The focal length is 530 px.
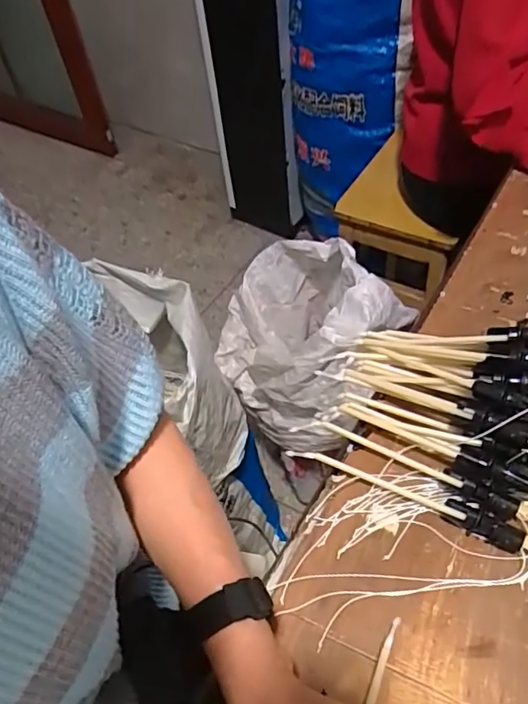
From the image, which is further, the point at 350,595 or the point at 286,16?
the point at 286,16

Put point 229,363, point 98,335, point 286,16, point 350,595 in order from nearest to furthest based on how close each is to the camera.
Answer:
point 98,335, point 350,595, point 229,363, point 286,16

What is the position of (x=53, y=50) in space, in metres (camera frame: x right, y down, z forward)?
(-0.593, -0.826, 1.781)

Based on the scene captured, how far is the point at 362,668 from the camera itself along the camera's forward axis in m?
0.35

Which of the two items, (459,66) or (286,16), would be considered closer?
(459,66)

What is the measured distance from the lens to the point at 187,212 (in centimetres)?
179.8

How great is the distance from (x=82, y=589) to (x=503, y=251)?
0.59 m

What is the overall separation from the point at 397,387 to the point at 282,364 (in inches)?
12.66

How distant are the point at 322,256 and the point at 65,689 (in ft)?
2.44

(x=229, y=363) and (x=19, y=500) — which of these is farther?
(x=229, y=363)

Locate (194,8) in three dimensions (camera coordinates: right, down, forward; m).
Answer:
(-0.145, -0.741, 1.384)

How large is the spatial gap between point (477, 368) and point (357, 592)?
0.733ft

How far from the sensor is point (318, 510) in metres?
0.43

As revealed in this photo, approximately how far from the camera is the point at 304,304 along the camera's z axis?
1.02 meters

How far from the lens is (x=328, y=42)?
3.878ft

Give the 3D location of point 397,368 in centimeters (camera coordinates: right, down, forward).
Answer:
(12.9, 2.1, 50.4)

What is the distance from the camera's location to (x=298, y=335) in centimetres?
100.6

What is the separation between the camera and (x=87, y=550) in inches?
9.28

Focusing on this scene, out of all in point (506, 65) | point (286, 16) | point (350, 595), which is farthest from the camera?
point (286, 16)

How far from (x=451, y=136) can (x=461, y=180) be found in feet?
0.23

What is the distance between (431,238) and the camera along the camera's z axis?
973 mm

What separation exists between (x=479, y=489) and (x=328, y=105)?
3.360 ft

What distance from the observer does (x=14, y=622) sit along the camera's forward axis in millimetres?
203
